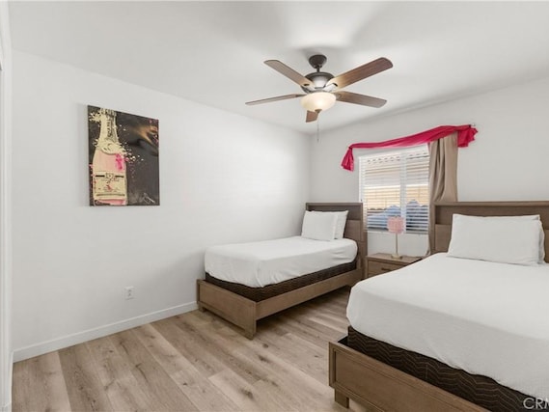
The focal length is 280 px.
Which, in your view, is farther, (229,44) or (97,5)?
(229,44)

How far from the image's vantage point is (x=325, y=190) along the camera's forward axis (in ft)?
15.3

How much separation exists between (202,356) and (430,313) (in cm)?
177

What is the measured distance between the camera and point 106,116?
270cm

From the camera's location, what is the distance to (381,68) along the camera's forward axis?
6.22 ft

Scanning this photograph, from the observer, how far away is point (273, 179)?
4.27 meters

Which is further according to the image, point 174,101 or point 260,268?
point 174,101

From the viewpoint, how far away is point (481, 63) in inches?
94.1

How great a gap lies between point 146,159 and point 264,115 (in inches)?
66.5

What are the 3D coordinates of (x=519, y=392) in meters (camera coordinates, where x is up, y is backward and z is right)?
(-0.76, -1.11, 1.00)

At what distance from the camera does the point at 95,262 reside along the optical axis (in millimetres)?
2656

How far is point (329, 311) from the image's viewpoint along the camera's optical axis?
10.5 ft

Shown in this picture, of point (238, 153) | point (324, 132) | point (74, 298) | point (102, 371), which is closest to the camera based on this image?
point (102, 371)

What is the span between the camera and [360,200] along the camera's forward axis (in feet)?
13.8

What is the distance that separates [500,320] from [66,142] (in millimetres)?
3277

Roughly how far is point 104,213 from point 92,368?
1296 millimetres

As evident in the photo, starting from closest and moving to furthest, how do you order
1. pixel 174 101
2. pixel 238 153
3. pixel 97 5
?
1. pixel 97 5
2. pixel 174 101
3. pixel 238 153

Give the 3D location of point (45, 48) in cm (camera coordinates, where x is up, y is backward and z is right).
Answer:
(124, -227, -179)

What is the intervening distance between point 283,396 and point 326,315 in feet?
4.59

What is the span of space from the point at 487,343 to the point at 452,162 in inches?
101

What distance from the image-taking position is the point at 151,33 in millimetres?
2055

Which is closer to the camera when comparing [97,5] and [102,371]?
[97,5]

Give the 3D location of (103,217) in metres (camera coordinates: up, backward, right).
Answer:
(-0.11, -2.71, -1.61)
